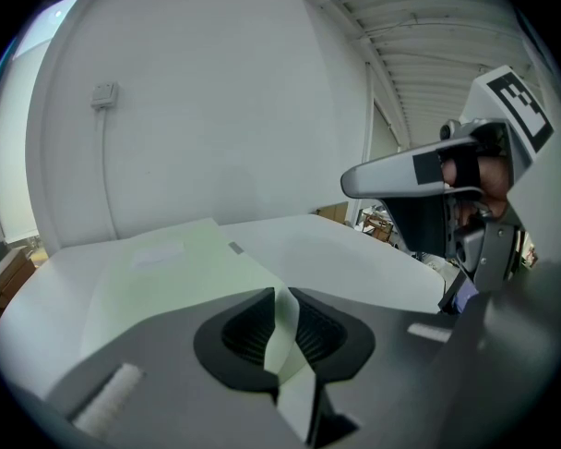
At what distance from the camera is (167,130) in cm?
33.7

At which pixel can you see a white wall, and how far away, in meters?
[221,107], 0.412 meters

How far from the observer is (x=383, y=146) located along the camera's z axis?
2.154 metres

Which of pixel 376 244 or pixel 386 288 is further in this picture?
pixel 376 244

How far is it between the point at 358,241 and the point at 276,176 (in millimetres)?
481

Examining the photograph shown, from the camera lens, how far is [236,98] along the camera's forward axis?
426mm

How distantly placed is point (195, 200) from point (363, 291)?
0.600 metres

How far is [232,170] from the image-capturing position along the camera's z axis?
1.747ft

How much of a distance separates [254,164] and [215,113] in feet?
0.870

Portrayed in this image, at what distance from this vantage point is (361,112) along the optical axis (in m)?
1.009

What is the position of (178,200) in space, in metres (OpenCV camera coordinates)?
(-0.379, -0.089, 0.445)

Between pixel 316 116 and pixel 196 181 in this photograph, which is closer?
pixel 196 181

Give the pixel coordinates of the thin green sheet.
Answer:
[287,333]

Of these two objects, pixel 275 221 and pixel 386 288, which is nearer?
pixel 386 288

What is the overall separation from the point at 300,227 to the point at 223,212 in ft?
1.082

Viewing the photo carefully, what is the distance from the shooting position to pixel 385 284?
0.859ft

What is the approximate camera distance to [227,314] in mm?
68

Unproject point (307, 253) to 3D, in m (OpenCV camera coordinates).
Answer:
(0.076, 0.082, 0.381)

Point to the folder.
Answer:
(165, 264)

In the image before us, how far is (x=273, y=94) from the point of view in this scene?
0.505 m
